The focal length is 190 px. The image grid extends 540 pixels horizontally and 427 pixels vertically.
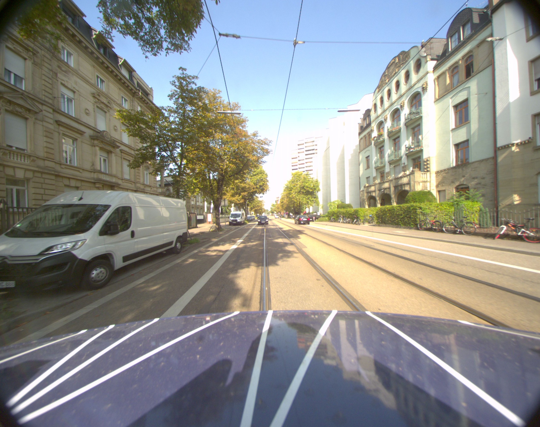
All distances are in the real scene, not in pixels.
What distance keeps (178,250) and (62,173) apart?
13482 mm

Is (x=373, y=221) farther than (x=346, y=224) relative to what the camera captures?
No

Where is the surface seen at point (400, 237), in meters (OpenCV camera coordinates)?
(8.07, 1.38, 11.83)

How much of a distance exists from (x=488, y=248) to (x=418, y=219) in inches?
245

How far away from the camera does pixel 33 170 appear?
12011mm

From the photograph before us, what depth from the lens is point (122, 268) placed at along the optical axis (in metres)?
5.14

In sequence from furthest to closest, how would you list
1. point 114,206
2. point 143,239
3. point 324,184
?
point 324,184 → point 143,239 → point 114,206

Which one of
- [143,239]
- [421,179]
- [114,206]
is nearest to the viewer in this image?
[114,206]

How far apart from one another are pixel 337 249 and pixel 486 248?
18.7 ft

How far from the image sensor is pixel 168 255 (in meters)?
8.88

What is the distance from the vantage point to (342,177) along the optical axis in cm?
4729

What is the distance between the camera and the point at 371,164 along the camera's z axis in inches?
1193

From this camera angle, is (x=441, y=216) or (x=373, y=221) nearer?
(x=441, y=216)

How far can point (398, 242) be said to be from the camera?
10.2m

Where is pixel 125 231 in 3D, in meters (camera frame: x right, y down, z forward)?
(-4.07, 0.46, 5.33)

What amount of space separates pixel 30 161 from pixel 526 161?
3189 cm

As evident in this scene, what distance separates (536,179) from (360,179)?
22041 mm

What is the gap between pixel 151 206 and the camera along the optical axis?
21.9 ft

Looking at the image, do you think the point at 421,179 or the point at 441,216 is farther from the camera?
the point at 421,179

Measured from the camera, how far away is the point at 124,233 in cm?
530

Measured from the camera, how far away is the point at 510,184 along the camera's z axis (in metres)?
13.0

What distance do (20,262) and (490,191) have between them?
78.6ft

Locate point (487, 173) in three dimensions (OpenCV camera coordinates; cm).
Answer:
(1645, -320, 1439)
